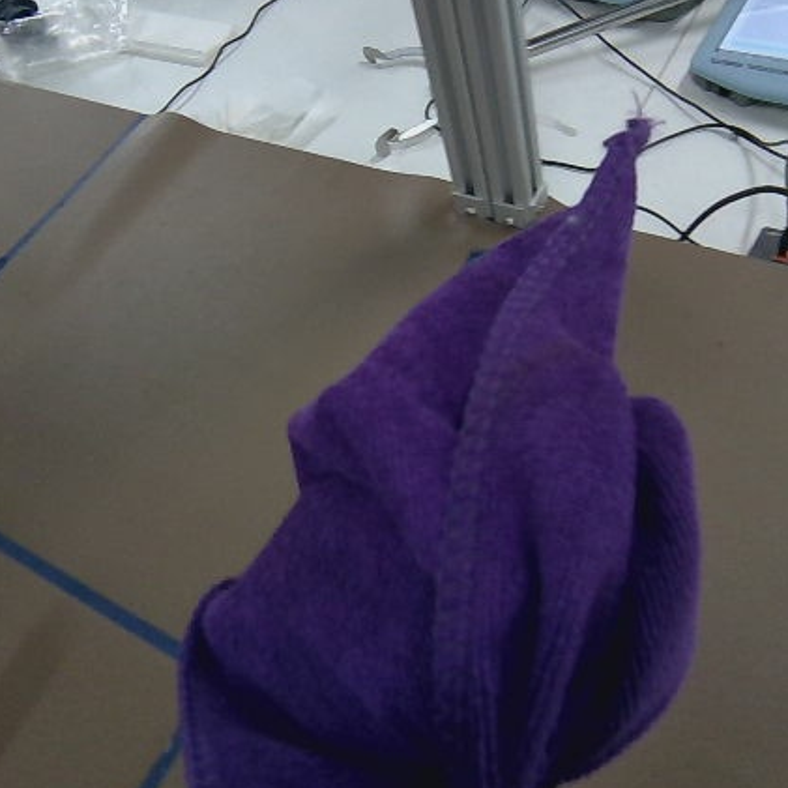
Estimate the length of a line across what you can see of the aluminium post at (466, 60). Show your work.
Actual size ≈ 6.8 cm
Endpoints: (425, 66), (527, 53)
Size in the image = sqrt((527 - 425)^2 + (66 - 53)^2) = 103 px
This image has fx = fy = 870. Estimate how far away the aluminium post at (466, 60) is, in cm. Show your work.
Depth = focal length * actual size / size in the image = 870 * 6.8 / 103 = 57.4 cm
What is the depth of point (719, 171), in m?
0.788
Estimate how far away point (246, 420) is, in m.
0.604
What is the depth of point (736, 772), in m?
0.415
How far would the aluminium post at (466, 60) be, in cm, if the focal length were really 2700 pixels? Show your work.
Depth = focal length * actual size / size in the image = 2700 * 6.8 / 103 = 178.3 cm
